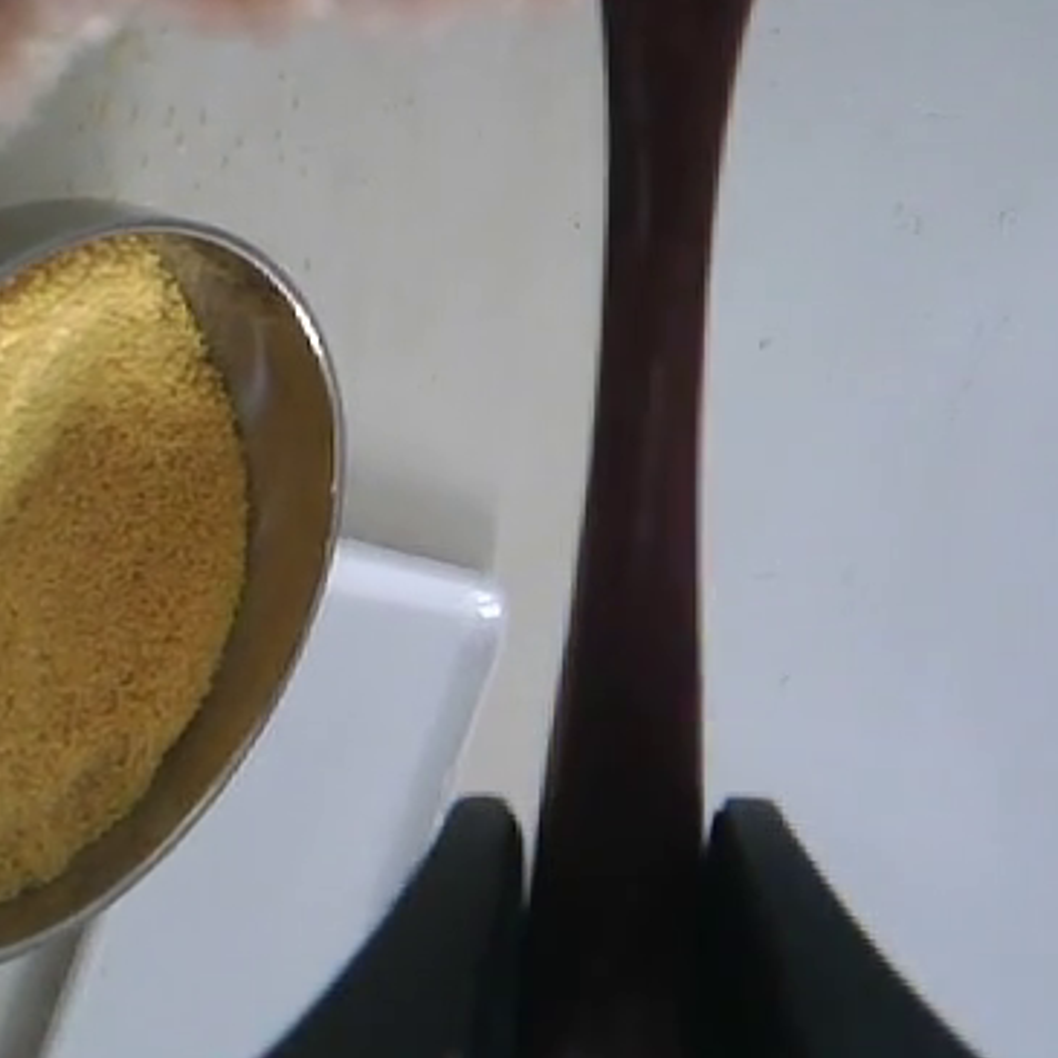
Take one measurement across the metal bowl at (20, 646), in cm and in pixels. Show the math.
Actual size ≈ 13.9 cm
Edge pixels: (20, 207), (20, 952)
Apparent size = 952 - 207 = 745 px
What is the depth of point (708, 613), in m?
0.63
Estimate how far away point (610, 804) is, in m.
0.10
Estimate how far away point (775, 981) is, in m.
0.09
